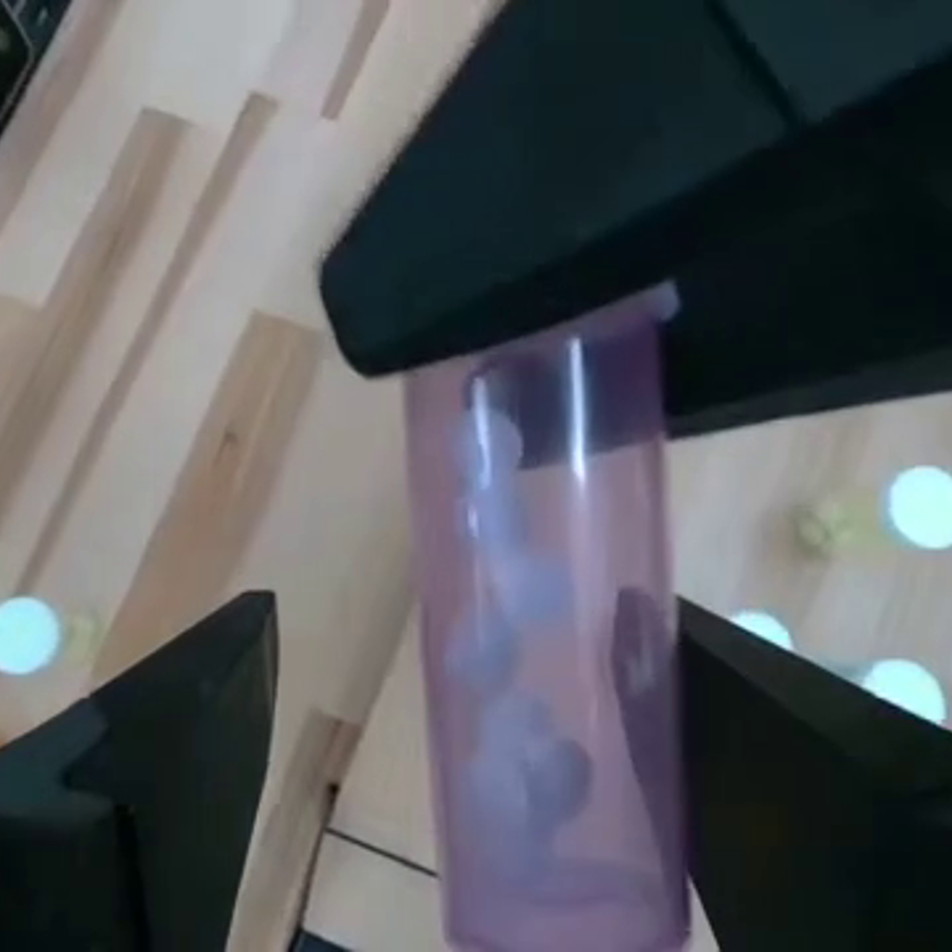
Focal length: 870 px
Counting items across the picture from one side, which side, right or left, should you count from for the pink bottle near 532,413 to be counted before the white cap near 27,625? -> right
From the camera's view, which side of the pink bottle near 532,413 should you push, left or right, to slide it away from the white cap near 27,625? -> left
Ranking the objects by how close they appear to the image's bottom edge, closest first, does the white cap near 27,625 rank above the pink bottle near 532,413? -> yes
If the white cap near 27,625 and the pink bottle near 532,413 swapped places, would the white cap near 27,625 end up closer to the camera than it is now? -> yes
For which would a laser rangefinder at the camera measure a shorter light flight time: the white cap near 27,625 or the pink bottle near 532,413? -> the pink bottle
